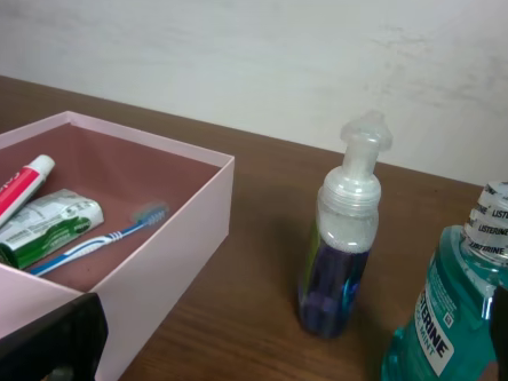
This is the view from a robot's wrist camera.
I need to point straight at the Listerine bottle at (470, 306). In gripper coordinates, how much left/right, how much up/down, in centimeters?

The gripper should go 9.0 cm to the right and 5.9 cm down.

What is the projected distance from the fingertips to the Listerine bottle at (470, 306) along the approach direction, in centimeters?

About 6.5 cm along the axis.

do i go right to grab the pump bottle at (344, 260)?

Yes

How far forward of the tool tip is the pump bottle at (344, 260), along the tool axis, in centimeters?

The pump bottle at (344, 260) is 13.8 cm ahead.

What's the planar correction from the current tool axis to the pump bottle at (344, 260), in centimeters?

To center the pump bottle at (344, 260) on the tool axis, the gripper moves 4.1 cm to the right and 8.7 cm down.

